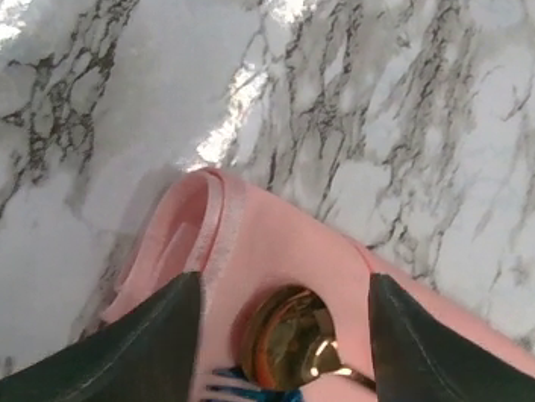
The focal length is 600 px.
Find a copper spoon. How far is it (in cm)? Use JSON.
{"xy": [288, 349], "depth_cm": 20.9}
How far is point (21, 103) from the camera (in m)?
0.178
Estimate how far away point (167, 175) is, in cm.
20.5
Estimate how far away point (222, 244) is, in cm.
18.7
